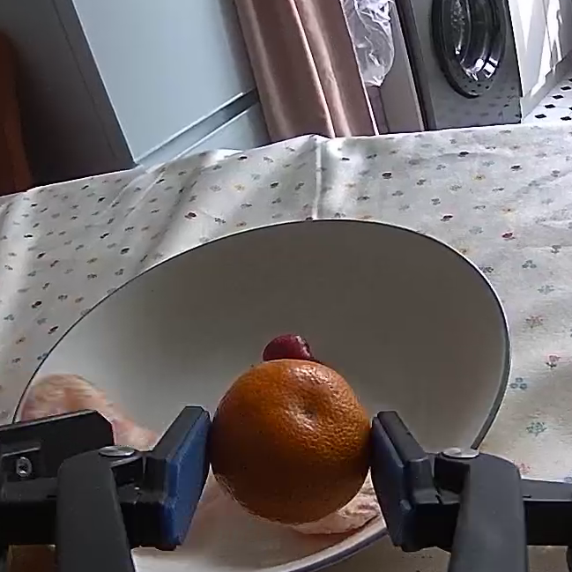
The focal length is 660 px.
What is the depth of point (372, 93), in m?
1.56
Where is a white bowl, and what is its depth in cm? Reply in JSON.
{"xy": [390, 306], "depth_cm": 29.1}
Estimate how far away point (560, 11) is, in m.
2.30
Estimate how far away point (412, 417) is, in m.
0.24
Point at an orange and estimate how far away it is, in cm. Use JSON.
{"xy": [286, 445], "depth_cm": 12.9}
